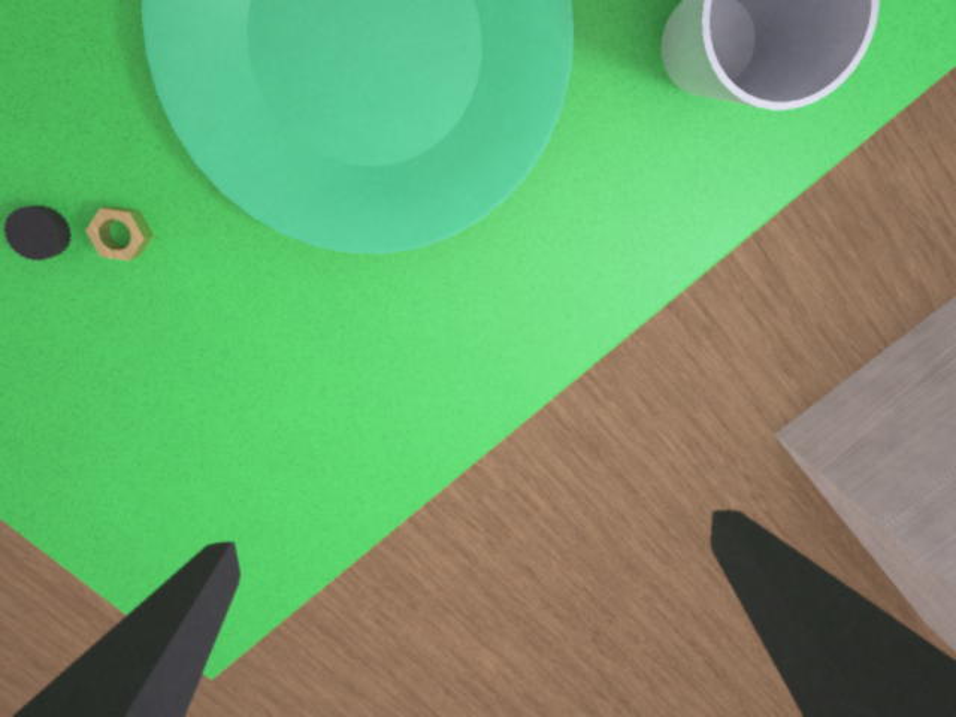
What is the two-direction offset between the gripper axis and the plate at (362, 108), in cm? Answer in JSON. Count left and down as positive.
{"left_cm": 5.0, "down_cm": -6.8}
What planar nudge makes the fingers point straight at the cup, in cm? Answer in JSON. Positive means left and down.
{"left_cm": -16.0, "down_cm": -9.7}
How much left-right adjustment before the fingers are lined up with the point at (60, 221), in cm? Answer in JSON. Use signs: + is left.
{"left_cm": 21.3}
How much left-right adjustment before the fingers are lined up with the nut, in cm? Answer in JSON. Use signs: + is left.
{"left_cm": 19.0}
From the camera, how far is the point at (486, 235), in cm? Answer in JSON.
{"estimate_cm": 38.6}
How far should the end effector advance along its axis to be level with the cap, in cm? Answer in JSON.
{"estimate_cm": 28.2}
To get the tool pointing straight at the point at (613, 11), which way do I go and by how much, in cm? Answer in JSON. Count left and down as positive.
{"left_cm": -8.2, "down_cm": -11.6}
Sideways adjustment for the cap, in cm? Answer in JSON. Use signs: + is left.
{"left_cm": 22.2}
